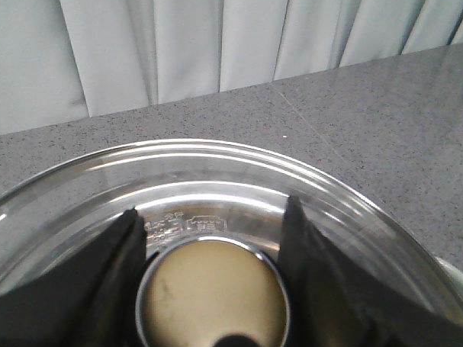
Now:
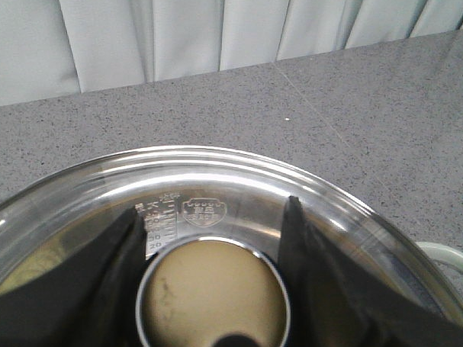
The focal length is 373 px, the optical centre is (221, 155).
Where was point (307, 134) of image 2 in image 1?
[304, 150]
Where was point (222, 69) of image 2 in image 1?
[222, 90]
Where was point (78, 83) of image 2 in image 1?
[86, 109]
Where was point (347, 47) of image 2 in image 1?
[341, 66]
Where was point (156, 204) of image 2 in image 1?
[162, 223]
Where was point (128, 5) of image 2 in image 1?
[132, 36]
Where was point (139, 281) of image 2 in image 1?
on the gripper
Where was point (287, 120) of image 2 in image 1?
[284, 137]
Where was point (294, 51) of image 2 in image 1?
[290, 71]
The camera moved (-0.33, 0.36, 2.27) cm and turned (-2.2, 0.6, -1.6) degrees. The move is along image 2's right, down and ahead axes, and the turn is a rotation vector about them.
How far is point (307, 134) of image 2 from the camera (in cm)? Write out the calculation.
Same point in image 1: (304, 150)
Lens distortion: small
Corrected for the turn = (304, 150) rotated by (2.2, -0.6, 1.6) degrees = (300, 138)
Disparity in x = 300 - 307 = -7 px, too small to triangulate
Depth ~ 44.8 cm
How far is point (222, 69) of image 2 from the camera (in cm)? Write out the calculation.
Same point in image 1: (222, 90)
Lens distortion: small
Corrected for the turn = (222, 90) rotated by (2.2, -0.6, 1.6) degrees = (220, 75)
Disparity in y = 75 - 69 = 6 px, too small to triangulate
Depth ~ 53.8 cm
